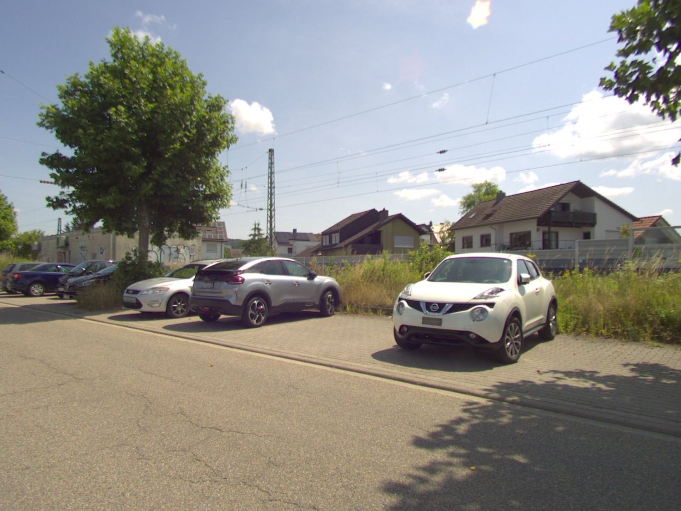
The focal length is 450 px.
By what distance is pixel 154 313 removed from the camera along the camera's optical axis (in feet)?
35.9

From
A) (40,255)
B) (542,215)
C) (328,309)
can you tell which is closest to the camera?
(328,309)

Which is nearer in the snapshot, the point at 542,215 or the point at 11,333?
the point at 11,333

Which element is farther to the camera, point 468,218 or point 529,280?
point 468,218

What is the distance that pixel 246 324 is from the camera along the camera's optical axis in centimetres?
961

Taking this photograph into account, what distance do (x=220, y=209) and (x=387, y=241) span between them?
112 ft

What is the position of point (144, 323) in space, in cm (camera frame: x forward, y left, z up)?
(1068, 475, -160)

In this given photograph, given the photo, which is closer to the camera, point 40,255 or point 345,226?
point 40,255

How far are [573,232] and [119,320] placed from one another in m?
44.6

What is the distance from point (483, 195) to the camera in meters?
63.5

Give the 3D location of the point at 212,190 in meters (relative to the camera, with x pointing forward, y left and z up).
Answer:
(16.48, 4.77, 2.34)

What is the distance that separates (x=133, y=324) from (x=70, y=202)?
18.0 feet

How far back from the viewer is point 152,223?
15.1 m

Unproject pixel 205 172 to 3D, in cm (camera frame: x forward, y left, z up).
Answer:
(1448, 441, 262)

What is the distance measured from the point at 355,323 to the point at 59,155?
10.6 m

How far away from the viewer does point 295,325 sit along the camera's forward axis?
1057cm

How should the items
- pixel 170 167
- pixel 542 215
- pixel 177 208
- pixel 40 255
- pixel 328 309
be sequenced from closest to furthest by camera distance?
pixel 328 309 → pixel 170 167 → pixel 177 208 → pixel 40 255 → pixel 542 215

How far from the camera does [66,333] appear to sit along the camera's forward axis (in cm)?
939

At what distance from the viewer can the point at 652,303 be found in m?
9.09

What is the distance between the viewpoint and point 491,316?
6.22 m

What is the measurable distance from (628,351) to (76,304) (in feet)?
46.5

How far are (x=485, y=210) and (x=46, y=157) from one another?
48079mm

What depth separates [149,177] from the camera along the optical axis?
43.0 feet
